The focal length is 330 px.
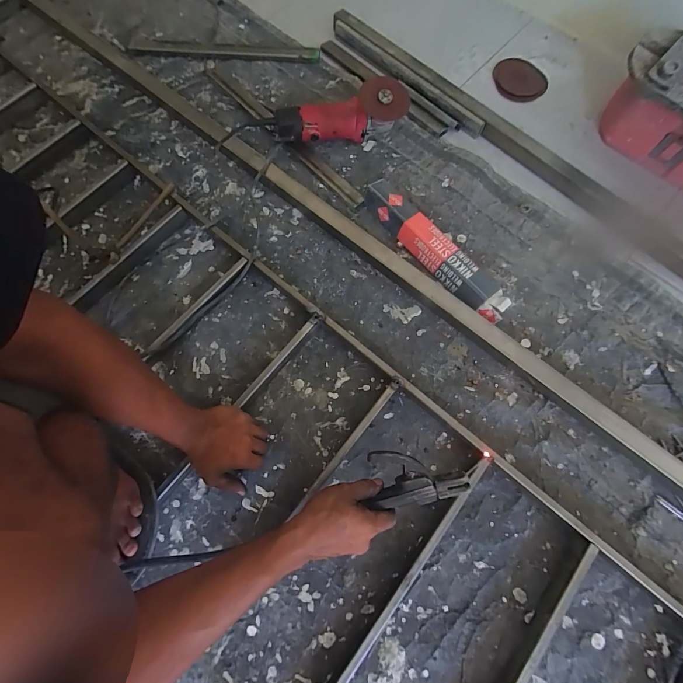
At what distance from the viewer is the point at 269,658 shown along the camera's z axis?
18.24 inches

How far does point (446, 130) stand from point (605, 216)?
36.7 cm

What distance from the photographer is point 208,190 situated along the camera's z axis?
0.686m

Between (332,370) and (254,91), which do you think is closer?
(332,370)

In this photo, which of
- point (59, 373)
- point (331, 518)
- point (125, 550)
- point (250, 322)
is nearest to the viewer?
point (59, 373)

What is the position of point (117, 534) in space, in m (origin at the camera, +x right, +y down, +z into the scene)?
(-0.307, 0.264, 0.453)

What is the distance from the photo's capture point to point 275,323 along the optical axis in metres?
0.604

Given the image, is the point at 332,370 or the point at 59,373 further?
the point at 332,370

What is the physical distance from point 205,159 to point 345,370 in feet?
1.784

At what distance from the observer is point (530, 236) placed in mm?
648

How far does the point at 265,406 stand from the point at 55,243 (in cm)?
54.1

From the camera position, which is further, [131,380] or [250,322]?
[250,322]

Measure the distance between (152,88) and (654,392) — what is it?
1150mm

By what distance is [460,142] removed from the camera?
2.351ft

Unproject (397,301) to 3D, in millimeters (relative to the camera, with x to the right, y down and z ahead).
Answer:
(102, -73, 608)

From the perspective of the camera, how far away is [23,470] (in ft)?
0.599

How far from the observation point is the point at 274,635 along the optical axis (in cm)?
47.2

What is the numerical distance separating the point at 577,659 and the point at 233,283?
0.764 metres

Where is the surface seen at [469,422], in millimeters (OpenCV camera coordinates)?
(210, 134, 545)

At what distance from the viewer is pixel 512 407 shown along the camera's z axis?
547mm

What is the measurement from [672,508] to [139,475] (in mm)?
821

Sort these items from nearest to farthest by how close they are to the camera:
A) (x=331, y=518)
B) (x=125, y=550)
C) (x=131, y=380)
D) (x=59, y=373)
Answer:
(x=59, y=373) → (x=131, y=380) → (x=331, y=518) → (x=125, y=550)

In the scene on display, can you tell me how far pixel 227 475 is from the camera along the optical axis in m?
0.491
